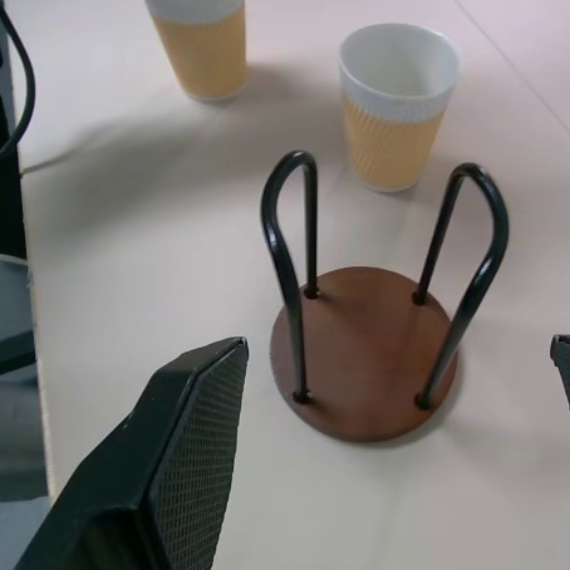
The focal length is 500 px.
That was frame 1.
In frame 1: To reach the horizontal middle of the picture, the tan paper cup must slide left.
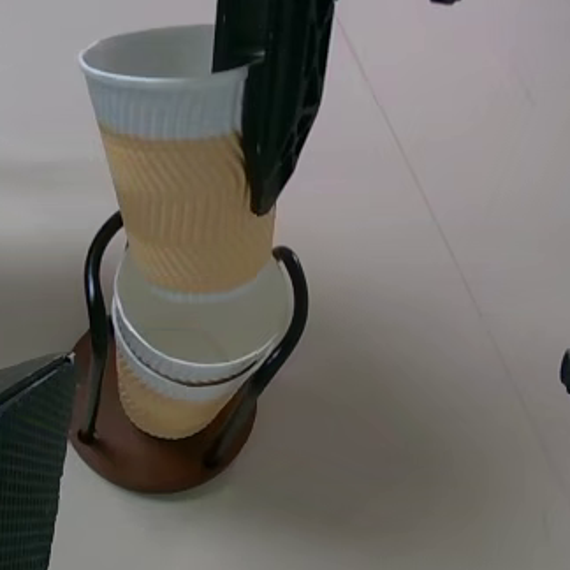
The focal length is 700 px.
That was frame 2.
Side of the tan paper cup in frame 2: left.
